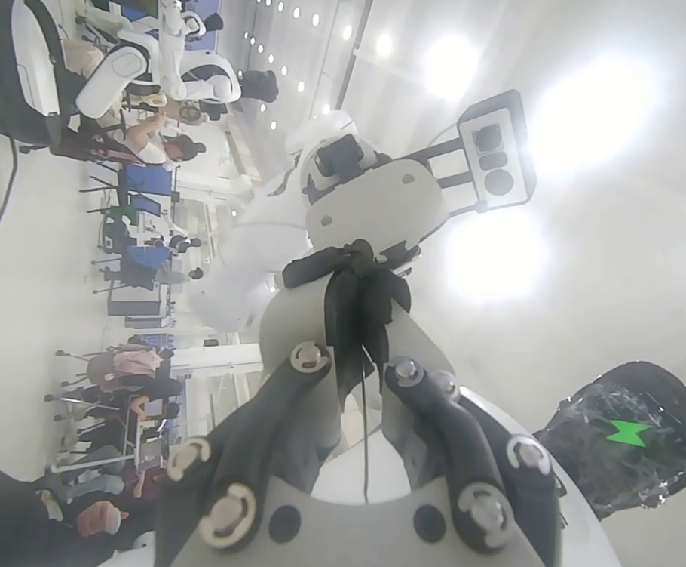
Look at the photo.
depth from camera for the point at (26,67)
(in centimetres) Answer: 166.9 cm.
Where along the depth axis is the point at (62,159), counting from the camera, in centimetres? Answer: 310.7 cm.
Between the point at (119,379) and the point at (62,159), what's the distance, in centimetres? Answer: 226.5 cm.
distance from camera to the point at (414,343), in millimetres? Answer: 98 mm.
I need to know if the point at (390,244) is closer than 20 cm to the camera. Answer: Yes.
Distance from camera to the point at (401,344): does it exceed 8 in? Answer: No.
